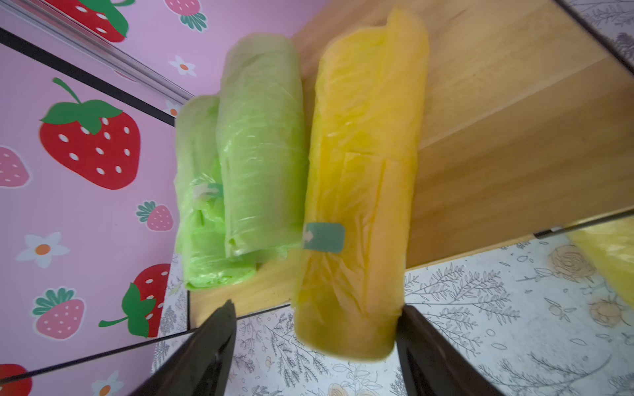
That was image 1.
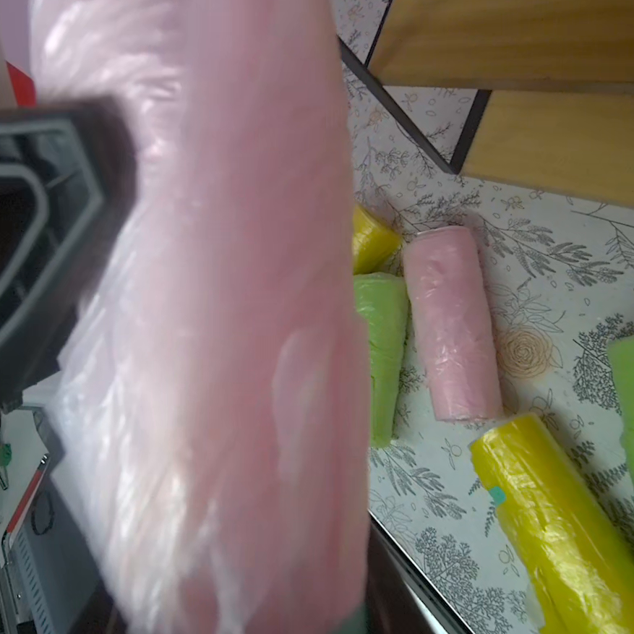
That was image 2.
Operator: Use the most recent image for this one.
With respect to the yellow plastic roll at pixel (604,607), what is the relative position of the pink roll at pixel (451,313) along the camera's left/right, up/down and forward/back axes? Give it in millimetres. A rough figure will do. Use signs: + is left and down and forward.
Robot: [+50, -153, +94]
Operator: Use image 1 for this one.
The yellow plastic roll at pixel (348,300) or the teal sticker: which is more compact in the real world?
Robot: teal sticker
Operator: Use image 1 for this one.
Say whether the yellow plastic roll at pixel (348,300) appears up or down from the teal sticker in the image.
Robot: down
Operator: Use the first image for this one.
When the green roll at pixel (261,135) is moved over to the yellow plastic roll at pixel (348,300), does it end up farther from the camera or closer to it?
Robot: closer
